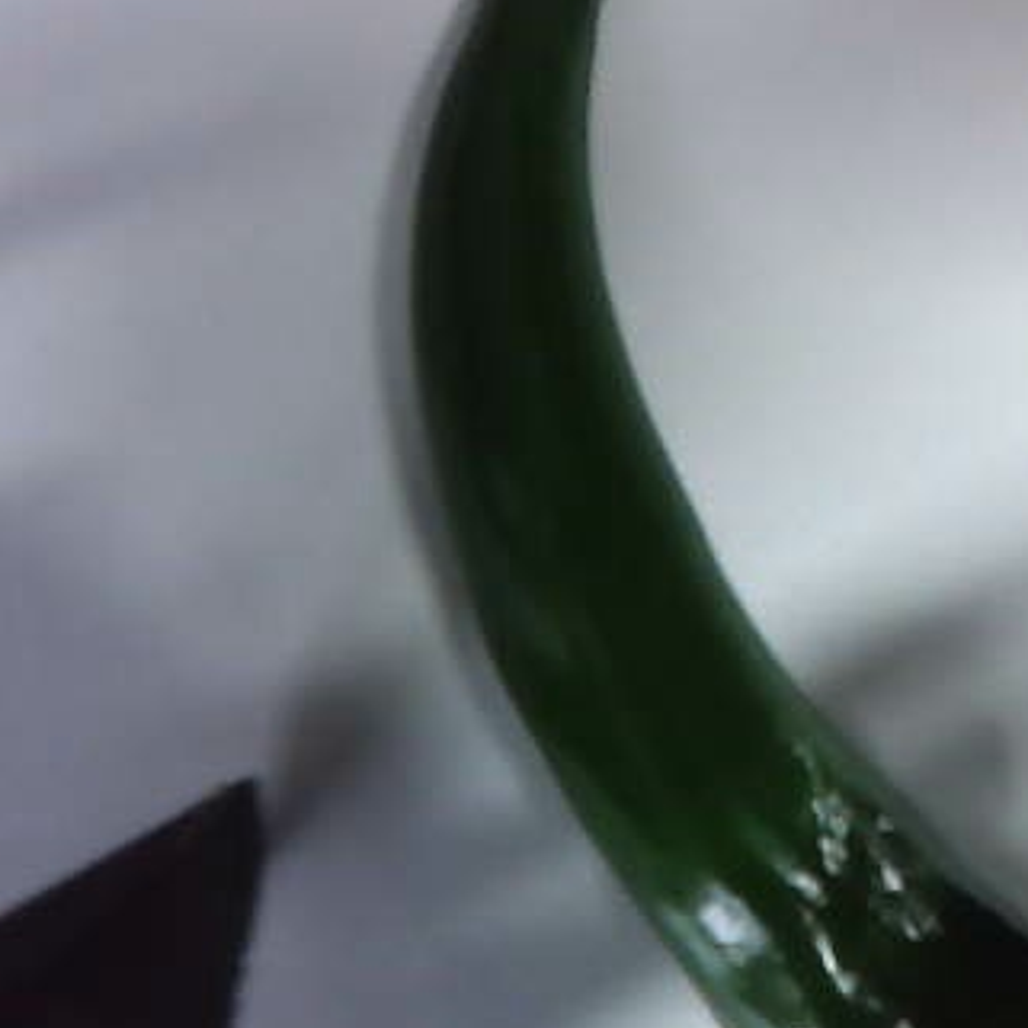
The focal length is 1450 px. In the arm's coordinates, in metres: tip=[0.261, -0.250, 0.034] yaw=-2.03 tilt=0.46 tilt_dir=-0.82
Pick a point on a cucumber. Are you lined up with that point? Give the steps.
Cucumber: at (667, 725)
Going straight down, the gripper lands at: (686, 827)
Gap right in the picture ≈ -0.004 m
Gap up in the picture ≈ 0.009 m
Picture right, in the arm's axes = (cos(yaw), sin(yaw)) = (cos(-2.03), sin(-2.03)) = (-0.443, -0.896)
Picture up, in the arm's axes = (-sin(yaw), cos(yaw)) = (0.896, -0.443)
Move = gap right × picture right + gap up × picture up = -0.004 × (-0.443, -0.896) + 0.009 × (0.896, -0.443) = (0.010, 0.000) m
Goal = tip + move = (0.261, -0.250) + (0.010, 0.000) = (0.271, -0.250) m
Distance to move = √(0.010² + 0.000²) = 0.010 m
Lined up (within 0.02 m)? 0.010 < 0.02, so yes
